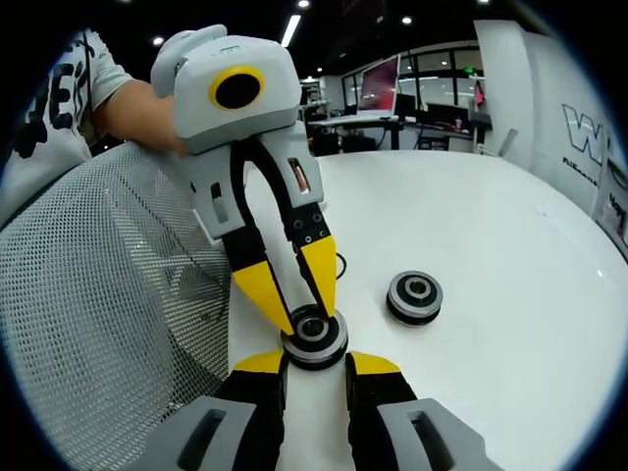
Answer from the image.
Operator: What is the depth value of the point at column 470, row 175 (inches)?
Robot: About 14.4 in.
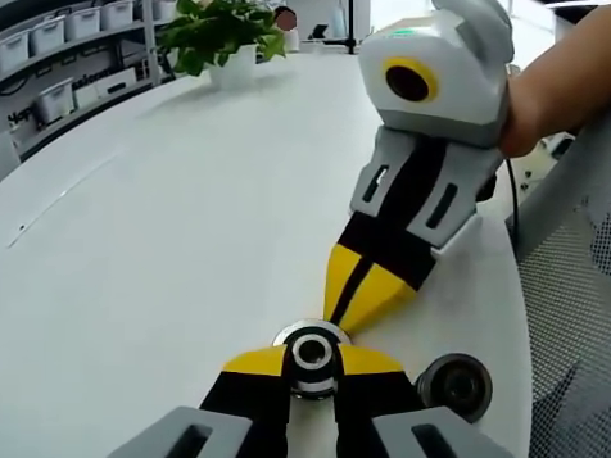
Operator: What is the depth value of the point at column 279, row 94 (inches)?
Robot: About 23.3 in.
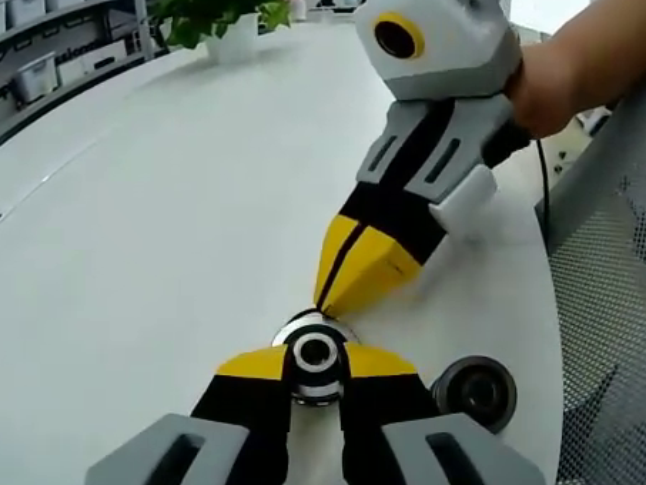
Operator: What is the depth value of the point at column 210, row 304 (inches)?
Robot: About 6.7 in.
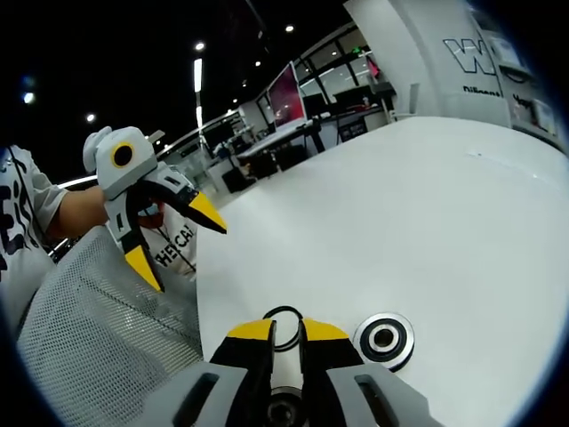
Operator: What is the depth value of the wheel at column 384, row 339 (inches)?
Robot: About 3.6 in.
